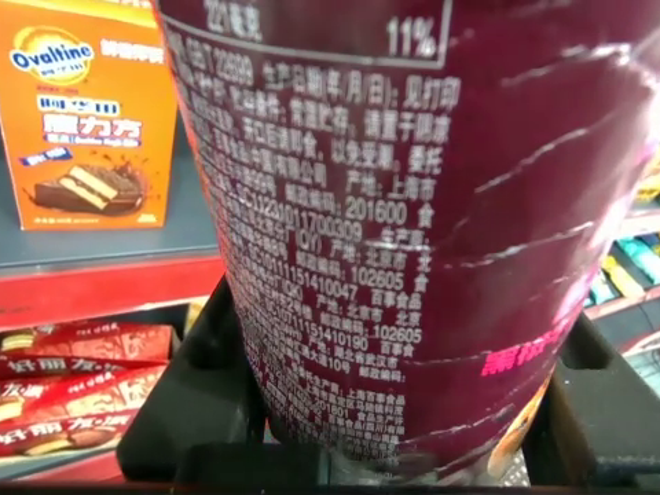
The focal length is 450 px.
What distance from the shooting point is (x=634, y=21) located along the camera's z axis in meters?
0.04

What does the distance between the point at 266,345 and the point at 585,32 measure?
57mm

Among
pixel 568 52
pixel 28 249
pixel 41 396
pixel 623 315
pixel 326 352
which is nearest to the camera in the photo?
pixel 568 52

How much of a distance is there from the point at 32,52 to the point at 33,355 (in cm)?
43.8

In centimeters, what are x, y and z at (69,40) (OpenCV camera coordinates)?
(-14.5, -11.5, 25.6)

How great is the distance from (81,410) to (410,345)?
1.959 feet

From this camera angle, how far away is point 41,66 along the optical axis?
0.26 meters

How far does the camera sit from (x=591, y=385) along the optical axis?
7.9 cm

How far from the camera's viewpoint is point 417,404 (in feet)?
0.22

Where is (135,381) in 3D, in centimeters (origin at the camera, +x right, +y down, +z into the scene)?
(-24.6, 16.9, 57.9)

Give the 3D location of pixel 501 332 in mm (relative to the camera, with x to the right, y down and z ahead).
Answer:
(22, 11, 58)

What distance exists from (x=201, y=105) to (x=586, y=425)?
0.07m

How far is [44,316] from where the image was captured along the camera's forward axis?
1.083ft

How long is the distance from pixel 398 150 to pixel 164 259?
34.8cm

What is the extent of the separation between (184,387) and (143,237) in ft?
1.03

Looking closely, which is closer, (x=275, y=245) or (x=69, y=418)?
(x=275, y=245)

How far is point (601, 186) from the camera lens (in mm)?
48

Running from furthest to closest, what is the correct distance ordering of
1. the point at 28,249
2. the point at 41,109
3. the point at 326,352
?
the point at 28,249 > the point at 41,109 > the point at 326,352

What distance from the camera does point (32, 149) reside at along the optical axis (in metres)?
0.29

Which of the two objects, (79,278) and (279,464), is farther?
(79,278)

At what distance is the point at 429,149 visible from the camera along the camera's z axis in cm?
4.3

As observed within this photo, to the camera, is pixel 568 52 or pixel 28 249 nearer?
pixel 568 52

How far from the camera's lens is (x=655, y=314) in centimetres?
161.8
